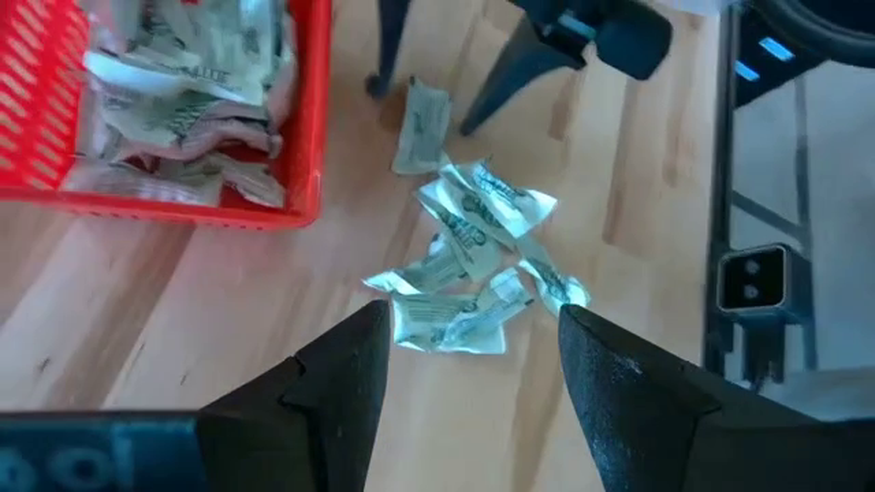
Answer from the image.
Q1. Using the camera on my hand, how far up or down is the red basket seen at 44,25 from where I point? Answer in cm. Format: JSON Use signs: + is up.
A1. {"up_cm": 8}

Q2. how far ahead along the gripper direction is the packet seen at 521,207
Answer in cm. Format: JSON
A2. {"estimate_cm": 14}

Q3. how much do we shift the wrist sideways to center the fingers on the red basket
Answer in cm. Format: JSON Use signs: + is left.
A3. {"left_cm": 17}

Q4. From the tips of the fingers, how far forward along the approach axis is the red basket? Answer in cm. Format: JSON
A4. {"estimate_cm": 10}

